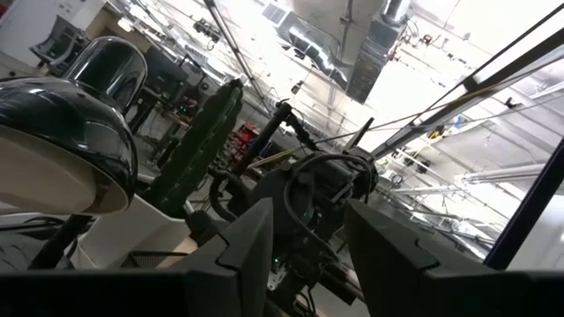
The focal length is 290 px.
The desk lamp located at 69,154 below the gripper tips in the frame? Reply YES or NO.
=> NO
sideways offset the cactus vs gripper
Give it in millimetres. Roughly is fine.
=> 164 mm to the left
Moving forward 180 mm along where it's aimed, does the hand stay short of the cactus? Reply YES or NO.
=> YES
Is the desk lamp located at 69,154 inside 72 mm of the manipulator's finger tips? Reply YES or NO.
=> NO
